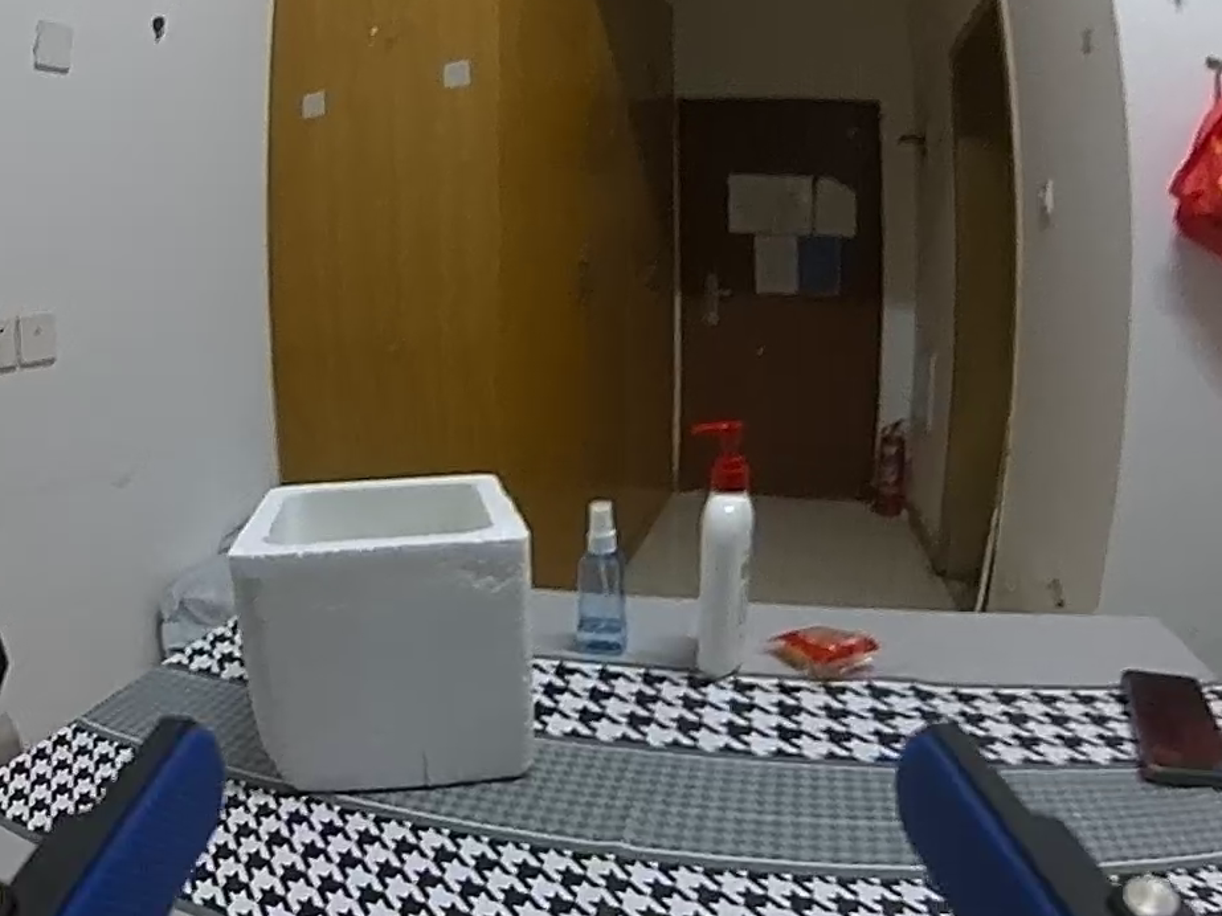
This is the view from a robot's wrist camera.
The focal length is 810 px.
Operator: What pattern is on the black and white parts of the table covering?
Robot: Houndstooth check
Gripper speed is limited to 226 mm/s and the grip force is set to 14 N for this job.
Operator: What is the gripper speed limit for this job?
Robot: The gripper speed limit is 226 mm/s.
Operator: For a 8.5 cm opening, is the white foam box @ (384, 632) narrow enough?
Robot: No.
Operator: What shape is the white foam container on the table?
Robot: It is a roughly cube-shaped box with an open top.
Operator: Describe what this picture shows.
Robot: A white foam box, two bottles, a small red packet and a phone sit on a patterned table, with a wooden cabinet and a dark door in the background.
